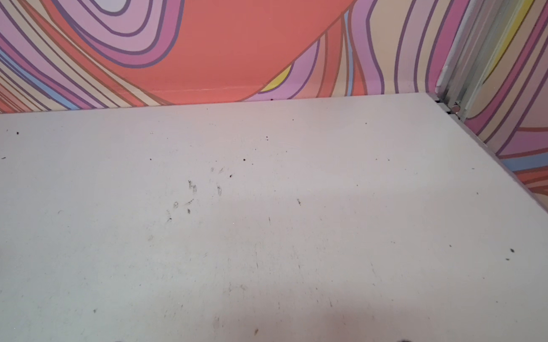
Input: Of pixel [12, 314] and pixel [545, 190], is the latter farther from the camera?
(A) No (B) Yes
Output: (B) Yes
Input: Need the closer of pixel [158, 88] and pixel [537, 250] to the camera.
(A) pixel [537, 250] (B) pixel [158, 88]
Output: (A) pixel [537, 250]
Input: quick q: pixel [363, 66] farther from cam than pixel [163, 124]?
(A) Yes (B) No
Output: (A) Yes
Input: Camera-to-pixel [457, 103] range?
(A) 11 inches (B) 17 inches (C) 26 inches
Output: (B) 17 inches
